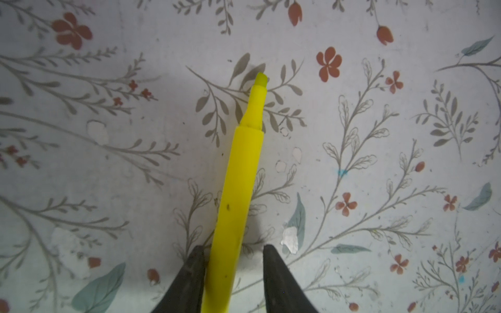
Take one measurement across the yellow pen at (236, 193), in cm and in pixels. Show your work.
Real span ≈ 1.4 cm
Edges: (222, 191), (251, 196)
Span in the image = sqrt((251 - 222)^2 + (196 - 191)^2) = 29 px
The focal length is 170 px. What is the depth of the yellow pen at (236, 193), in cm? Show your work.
Depth = focal length * real span / span in the image = 170 * 1.4 / 29 = 8.2 cm
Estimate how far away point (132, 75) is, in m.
0.08
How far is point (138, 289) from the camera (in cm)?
9.5
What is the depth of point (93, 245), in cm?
8.9
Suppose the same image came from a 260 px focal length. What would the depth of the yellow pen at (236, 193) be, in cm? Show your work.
Depth = focal length * real span / span in the image = 260 * 1.4 / 29 = 12.6 cm
